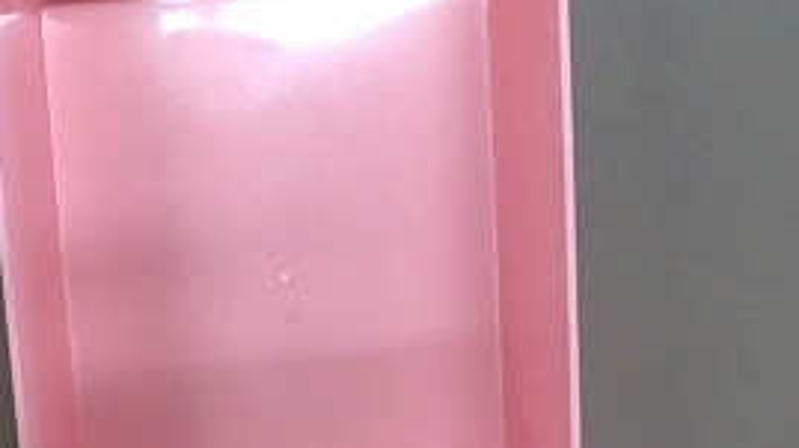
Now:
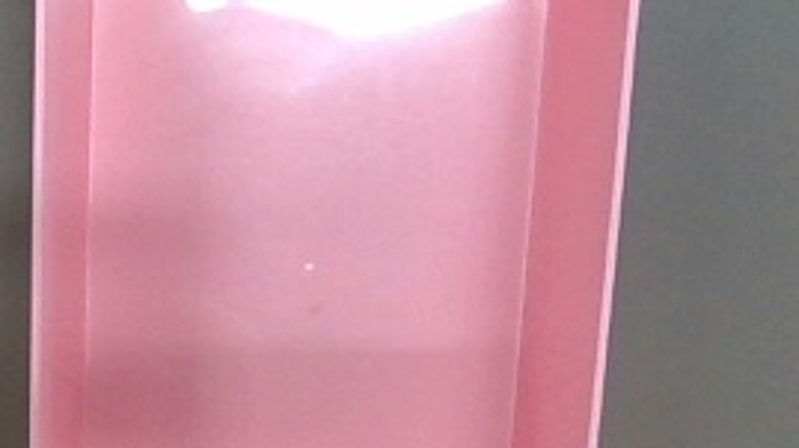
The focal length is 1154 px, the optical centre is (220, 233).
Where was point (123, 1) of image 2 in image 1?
[72, 38]
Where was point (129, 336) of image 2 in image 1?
[115, 365]
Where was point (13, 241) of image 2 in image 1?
out of view
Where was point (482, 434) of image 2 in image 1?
[473, 423]
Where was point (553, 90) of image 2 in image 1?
[502, 78]
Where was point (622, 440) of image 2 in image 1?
[612, 414]
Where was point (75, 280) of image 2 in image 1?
[55, 315]
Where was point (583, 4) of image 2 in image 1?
out of view
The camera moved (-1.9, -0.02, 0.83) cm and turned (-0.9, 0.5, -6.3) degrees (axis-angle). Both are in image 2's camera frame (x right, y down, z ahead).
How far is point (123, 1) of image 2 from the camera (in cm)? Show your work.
Match in image 1: (72, 38)
Lens distortion: small
Without the rotation = (72, 38) rotated by (0.9, -0.5, 6.3) degrees = (85, 3)
Disparity in x = 85 − 123 = -38 px
Pixels from centre = 85 − 220 = -135 px
Depth = (focal length × move right − pixels from centre × move ahead) ÷ disparity = (1154 × (-1.9) − (-135) × 0.83) ÷ (-38) = (-2192.6 − (-112.05)) ÷ (-38) = -2080.55 ÷ (-38) = 54.8 cm
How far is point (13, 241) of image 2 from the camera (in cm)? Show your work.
Match in image 1: out of view, so can't triangulate
Depth ≈ 57.2 cm
